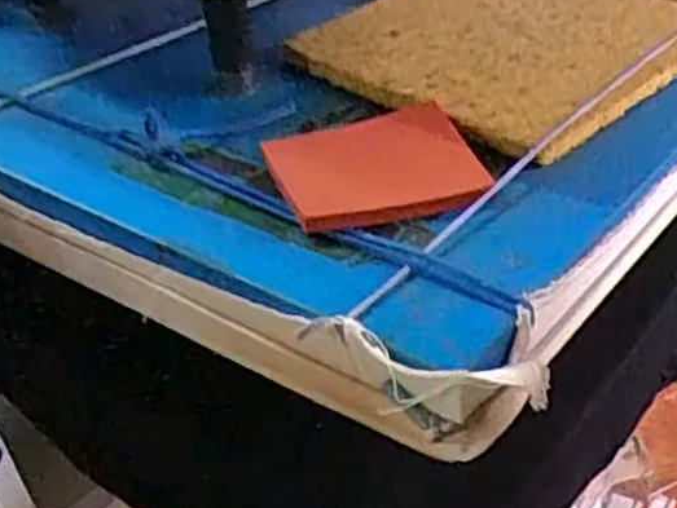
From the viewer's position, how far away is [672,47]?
1.693 ft

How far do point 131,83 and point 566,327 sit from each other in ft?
0.900

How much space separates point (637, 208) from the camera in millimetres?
420

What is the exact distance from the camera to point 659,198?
1.438 feet

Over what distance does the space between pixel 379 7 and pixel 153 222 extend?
0.749ft

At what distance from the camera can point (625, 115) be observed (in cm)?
47.5

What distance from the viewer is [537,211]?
0.409m

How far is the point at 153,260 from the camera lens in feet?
1.358

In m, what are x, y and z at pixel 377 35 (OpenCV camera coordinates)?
(0.025, -0.123, 0.544)

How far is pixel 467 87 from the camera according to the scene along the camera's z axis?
1.611 feet

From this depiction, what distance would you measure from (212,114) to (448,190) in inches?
5.53

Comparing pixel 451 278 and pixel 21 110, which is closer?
pixel 451 278

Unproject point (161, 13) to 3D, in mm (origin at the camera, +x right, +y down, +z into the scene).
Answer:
(-98, -137, 576)

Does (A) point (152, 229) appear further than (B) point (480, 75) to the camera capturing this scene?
No

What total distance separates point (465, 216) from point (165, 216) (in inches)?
5.16

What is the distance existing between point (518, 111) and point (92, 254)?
21.7 centimetres

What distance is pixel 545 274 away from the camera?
0.369m

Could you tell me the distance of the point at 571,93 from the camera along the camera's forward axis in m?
0.483

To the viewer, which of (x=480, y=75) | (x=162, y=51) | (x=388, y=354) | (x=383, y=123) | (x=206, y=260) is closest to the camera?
(x=388, y=354)

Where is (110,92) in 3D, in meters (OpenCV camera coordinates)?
(-0.115, -0.082, 0.517)

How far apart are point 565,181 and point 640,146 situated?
0.194ft

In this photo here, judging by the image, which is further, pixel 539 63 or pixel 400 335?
pixel 539 63

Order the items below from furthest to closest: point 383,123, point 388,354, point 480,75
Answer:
point 480,75 → point 383,123 → point 388,354
